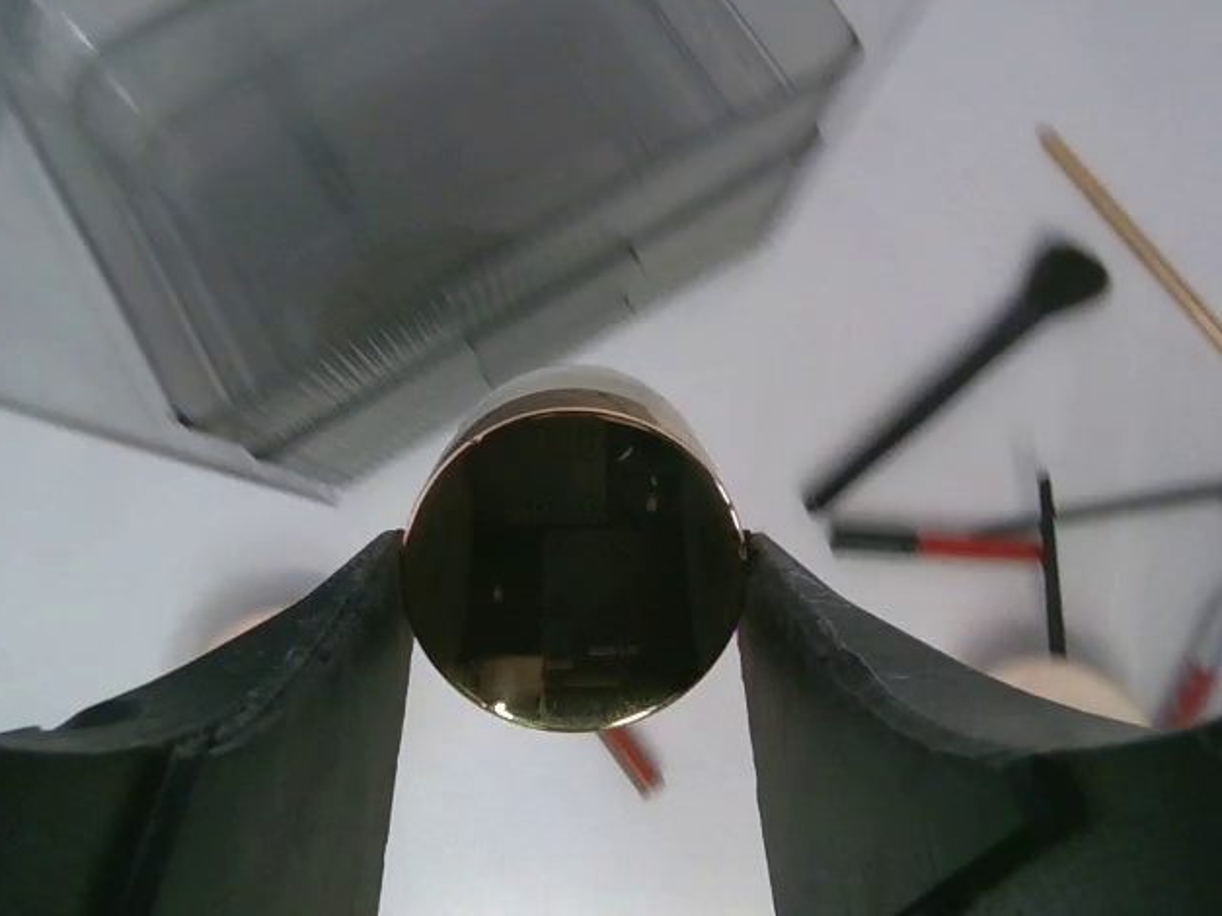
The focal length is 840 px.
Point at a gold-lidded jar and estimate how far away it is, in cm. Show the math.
Location: (573, 554)
Opposite edges: (442, 456), (713, 660)
Size in the image = sqrt((713 - 442)**2 + (660 - 456)**2) = 339 px
Physical size ~ 5.5 cm
Depth = focal length * physical size / size in the image = 840 * 5.5 / 339 = 13.6 cm
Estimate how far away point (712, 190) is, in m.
0.309
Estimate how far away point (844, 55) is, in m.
0.268
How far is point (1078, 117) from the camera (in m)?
0.435
